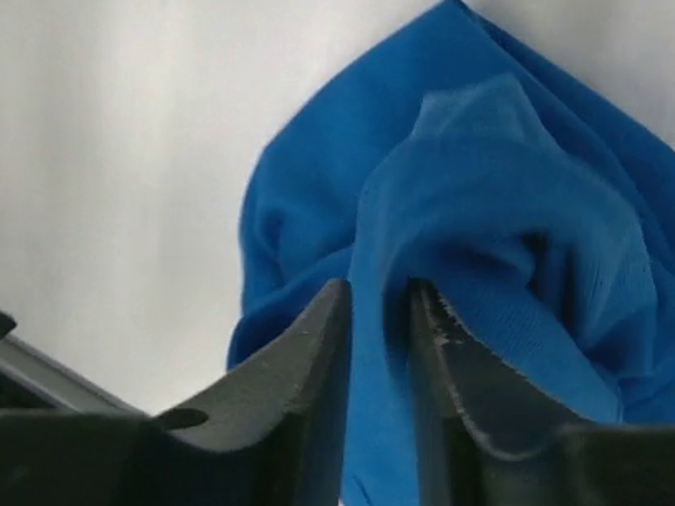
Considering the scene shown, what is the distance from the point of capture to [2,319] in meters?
0.285

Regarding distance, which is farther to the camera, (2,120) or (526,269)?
(2,120)

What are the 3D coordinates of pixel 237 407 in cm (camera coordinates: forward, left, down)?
(8.0, 1.2, 1.8)

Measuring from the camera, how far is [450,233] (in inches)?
6.10

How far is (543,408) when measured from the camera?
78 mm

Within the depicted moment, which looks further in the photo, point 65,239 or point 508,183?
point 65,239

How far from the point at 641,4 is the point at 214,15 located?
0.724 feet

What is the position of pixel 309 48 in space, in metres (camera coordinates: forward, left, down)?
(0.326, 0.014, -0.104)

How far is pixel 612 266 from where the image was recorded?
0.185 m

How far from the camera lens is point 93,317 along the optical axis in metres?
0.472

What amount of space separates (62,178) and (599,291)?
383mm

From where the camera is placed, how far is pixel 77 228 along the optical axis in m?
0.459

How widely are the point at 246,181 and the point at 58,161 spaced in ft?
0.535

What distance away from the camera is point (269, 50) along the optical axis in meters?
0.339

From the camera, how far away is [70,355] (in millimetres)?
498

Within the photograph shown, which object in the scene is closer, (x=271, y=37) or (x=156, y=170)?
(x=271, y=37)

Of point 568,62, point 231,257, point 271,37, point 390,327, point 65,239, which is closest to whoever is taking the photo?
point 390,327

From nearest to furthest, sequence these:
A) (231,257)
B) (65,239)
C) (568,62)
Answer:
(568,62), (231,257), (65,239)

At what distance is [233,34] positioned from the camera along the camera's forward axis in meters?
0.349

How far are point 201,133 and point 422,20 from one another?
160 millimetres

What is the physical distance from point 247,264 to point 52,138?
0.202 meters

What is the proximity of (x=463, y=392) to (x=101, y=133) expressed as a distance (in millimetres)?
390

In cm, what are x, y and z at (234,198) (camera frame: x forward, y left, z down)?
(37.7, 5.8, -3.2)
